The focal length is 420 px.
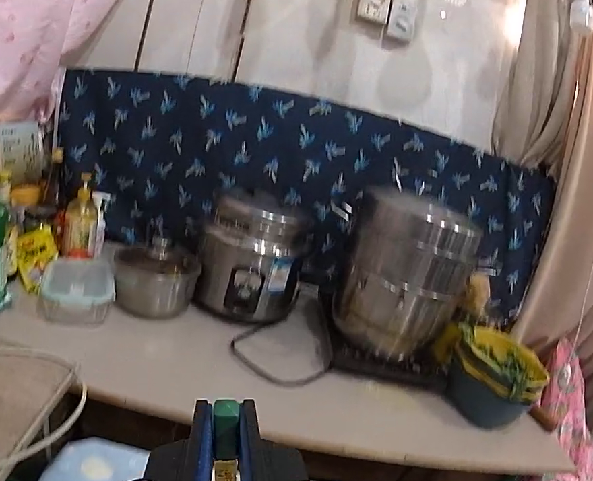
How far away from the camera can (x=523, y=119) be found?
43.32 inches

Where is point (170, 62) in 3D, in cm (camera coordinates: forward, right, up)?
(108.3, -33.8, 52.8)

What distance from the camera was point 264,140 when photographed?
1.054m

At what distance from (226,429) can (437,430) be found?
29.38 inches

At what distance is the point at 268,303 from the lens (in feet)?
2.907

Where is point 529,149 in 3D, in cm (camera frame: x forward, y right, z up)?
(110.1, 71.3, 29.6)

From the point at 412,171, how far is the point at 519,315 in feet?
1.693

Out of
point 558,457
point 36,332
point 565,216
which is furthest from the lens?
point 565,216

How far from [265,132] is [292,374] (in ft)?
2.001

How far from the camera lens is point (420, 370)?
84.1cm

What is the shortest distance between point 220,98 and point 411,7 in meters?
0.636

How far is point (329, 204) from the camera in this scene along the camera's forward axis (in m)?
1.109

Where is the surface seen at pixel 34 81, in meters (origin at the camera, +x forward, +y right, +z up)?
(0.831, -0.622, 0.427)

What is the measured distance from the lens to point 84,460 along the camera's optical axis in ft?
1.489

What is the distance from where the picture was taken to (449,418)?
764 millimetres

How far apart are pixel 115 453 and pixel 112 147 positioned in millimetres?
843

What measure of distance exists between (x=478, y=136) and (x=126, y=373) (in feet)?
3.882

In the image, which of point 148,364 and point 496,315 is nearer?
point 148,364

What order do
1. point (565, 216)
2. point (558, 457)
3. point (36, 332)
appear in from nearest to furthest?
point (36, 332) < point (558, 457) < point (565, 216)

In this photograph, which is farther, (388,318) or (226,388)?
(388,318)

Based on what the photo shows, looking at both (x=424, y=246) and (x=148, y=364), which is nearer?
(x=148, y=364)

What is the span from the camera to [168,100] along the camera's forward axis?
3.326ft

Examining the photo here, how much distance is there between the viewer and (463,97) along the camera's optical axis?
1169 millimetres
